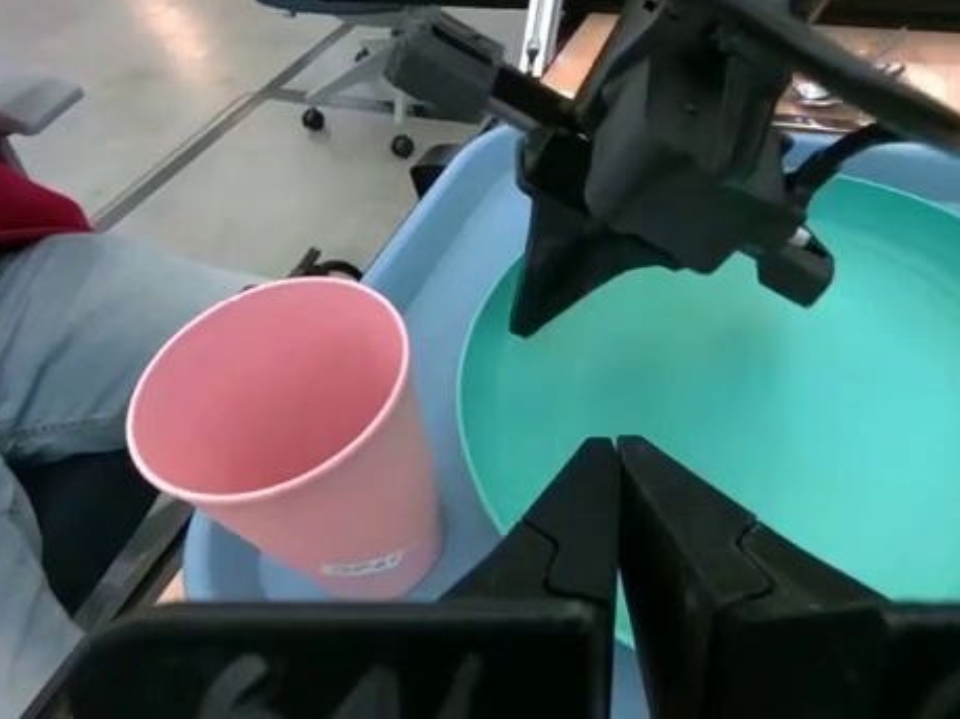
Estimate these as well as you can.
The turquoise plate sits 0.274 metres from the camera.
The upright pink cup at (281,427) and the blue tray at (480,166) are 0.229 metres apart.
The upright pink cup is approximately 0.098 metres in width.
